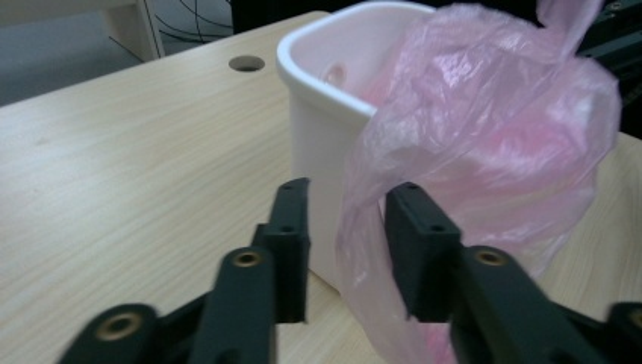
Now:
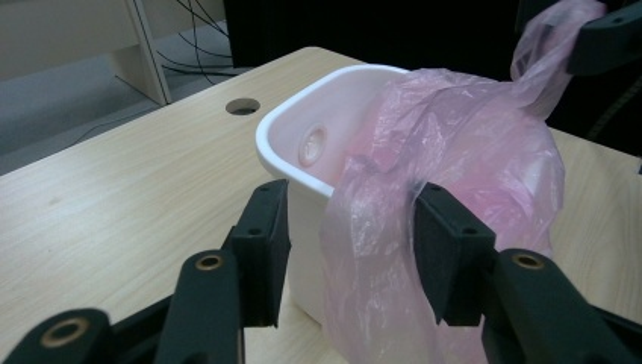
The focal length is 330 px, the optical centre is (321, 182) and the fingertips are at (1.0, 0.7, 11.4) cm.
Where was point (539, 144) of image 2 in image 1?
[591, 79]
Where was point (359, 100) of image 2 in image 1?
[381, 40]
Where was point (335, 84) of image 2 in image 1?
[358, 17]
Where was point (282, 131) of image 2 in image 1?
[305, 55]
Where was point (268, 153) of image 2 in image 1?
[291, 71]
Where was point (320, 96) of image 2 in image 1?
[342, 28]
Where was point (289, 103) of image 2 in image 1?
[312, 27]
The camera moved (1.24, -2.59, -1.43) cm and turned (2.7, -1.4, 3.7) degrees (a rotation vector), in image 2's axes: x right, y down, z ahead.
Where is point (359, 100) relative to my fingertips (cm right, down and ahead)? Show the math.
Match in image 1: (381, 40)
Lens distortion: small
With the camera's turn undone = (381, 40) rotated by (-2.7, 1.4, -3.7) degrees = (379, 54)
Disparity in y = 54 - 100 = -46 px
Pixels from centre = 54 - 182 = -128 px
Depth = (focal length * move down - pixels from centre * move ahead) / disparity = (330 * (-2.59) - (-128) * (-1.43)) / (-46) = (-854.7 - 183.04) / (-46) = -1037.74 / (-46) = 22.6 cm
Right of the camera = (x - centre x) * depth / focal length = (359 - 321) * 22.6 / 330 = 2.6 cm
Down from the camera = (y - centre y) * depth / focal length = (100 - 182) * 22.6 / 330 = -5.6 cm
Offset = (right, down, depth) - fingertips = (2.6, -5.6, 22.6) - (1.0, 0.7, 11.4) = (1.6, -6.3, 11.2) cm
Is that point where the fingertips would close? no
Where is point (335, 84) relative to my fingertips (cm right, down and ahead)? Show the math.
Match in image 1: (358, 17)
Lens distortion: small
With the camera's turn undone = (358, 17) rotated by (-2.7, 1.4, -3.7) degrees = (355, 33)
Disparity in y = 33 - 84 = -51 px
Pixels from centre = 33 - 182 = -149 px
Depth = (focal length * move down - pixels from centre * move ahead) / disparity = (330 * (-2.59) - (-149) * (-1.43)) / (-51) = (-854.7 - 213.07) / (-51) = -1067.77 / (-51) = 20.9 cm
Right of the camera = (x - centre x) * depth / focal length = (335 - 321) * 20.9 / 330 = 0.9 cm
Down from the camera = (y - centre y) * depth / focal length = (84 - 182) * 20.9 / 330 = -6.2 cm
Offset = (right, down, depth) - fingertips = (0.9, -6.2, 20.9) - (1.0, 0.7, 11.4) = (-0.1, -6.9, 9.5) cm
Is that point where the fingertips would close? no
